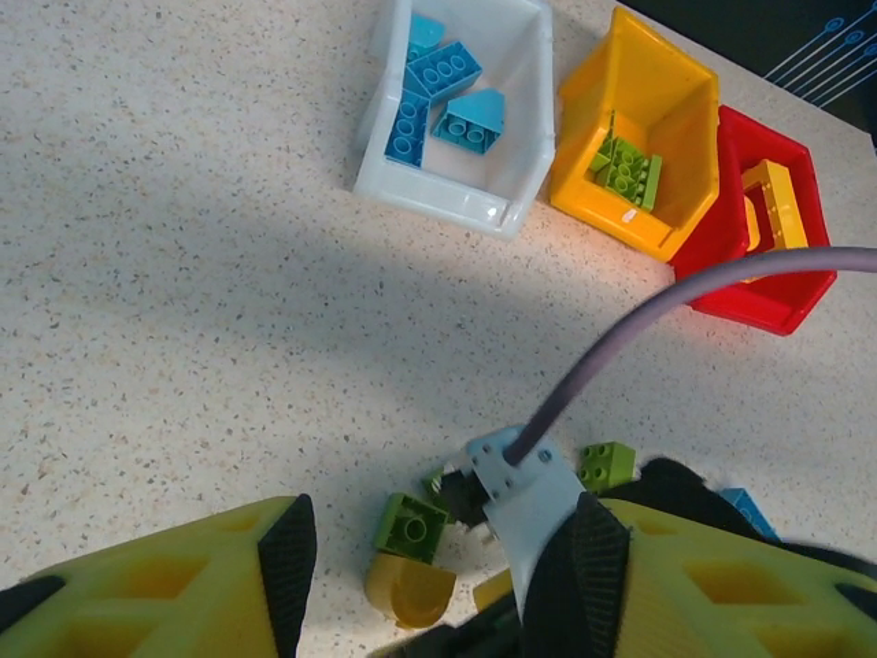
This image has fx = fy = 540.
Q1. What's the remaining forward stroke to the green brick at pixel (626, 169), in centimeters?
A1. 41.4 centimeters

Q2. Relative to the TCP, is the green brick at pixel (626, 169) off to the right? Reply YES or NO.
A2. YES

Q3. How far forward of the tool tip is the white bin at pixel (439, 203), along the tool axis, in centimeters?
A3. 29.0 centimeters

